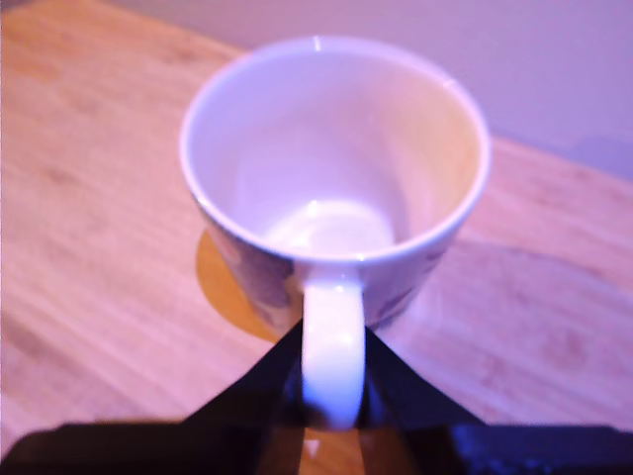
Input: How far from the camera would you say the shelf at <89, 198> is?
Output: 22.6cm, roughly.
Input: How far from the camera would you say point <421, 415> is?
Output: 8.1cm, roughly.
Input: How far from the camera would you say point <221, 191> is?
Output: 14.5cm, roughly.
